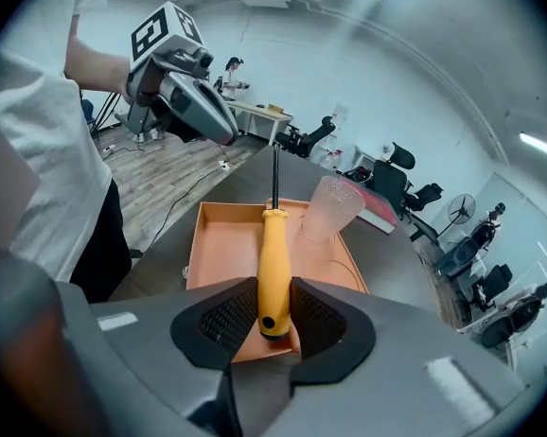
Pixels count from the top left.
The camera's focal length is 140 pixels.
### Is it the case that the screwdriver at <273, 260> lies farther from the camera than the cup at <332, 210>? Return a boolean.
False

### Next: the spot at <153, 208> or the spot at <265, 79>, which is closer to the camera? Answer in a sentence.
The spot at <153, 208> sits closer.

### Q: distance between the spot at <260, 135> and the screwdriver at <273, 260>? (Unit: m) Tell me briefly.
Roughly 3.45 meters in a straight line.

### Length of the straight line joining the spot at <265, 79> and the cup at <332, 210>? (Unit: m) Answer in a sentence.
The distance is about 3.30 meters.

